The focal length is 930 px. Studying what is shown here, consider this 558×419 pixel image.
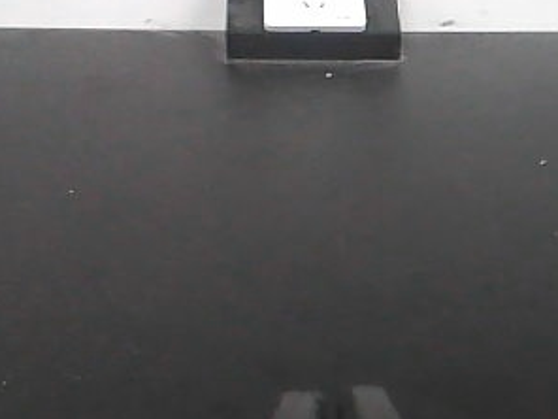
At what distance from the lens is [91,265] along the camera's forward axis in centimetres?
47.0

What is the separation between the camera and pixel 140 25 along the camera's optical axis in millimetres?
847

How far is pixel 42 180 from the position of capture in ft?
1.84

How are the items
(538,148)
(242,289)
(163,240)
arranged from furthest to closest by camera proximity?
(538,148), (163,240), (242,289)

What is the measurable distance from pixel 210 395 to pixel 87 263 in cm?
12.6

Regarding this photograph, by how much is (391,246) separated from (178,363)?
0.14 m

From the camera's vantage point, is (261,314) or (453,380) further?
(261,314)

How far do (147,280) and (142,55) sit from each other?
36.1 centimetres

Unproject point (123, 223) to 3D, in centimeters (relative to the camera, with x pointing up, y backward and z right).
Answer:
(-0.8, -51.0, -8.5)

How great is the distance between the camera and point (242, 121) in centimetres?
65.0

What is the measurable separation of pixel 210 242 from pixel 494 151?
21.8cm

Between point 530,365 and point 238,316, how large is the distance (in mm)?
134

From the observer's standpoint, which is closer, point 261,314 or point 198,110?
point 261,314

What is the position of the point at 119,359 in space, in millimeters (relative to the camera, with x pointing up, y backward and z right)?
(-64, -399, -68)

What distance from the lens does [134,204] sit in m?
0.53

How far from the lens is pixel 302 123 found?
64.7 centimetres

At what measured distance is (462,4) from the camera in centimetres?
84.8

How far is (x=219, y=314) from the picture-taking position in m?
0.43

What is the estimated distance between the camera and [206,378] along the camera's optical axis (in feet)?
1.27

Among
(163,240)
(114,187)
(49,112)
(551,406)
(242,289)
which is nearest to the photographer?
(551,406)

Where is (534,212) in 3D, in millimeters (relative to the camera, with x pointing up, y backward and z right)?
(-2, -526, 148)

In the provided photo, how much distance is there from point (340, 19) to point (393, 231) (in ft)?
1.03

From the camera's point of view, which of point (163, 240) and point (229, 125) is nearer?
point (163, 240)
